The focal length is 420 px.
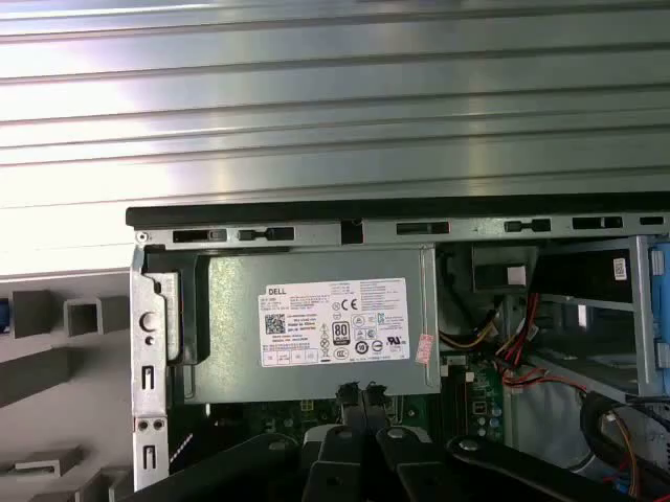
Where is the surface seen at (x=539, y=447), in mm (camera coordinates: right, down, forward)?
(183, 171, 367)

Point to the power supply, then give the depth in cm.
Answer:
[313,315], 21.6 cm

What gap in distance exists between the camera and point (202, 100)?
1.238 ft

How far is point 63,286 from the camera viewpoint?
36.4cm

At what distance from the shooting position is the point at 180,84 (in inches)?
14.86

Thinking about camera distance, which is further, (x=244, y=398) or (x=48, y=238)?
(x=48, y=238)

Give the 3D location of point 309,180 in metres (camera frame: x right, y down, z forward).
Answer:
(-0.023, -0.069, 0.378)

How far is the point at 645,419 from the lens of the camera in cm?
37.0

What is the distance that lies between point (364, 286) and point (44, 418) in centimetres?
33.0

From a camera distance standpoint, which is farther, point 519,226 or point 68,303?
point 68,303

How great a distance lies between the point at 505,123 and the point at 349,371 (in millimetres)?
292

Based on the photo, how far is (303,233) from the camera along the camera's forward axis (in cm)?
20.8

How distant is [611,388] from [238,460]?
0.229 meters

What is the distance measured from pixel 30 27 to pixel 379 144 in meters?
0.337

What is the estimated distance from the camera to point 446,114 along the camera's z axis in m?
0.383

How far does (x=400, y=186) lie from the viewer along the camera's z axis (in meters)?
0.379

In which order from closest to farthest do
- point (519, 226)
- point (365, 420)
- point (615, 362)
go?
point (365, 420)
point (519, 226)
point (615, 362)

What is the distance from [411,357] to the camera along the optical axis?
0.709ft
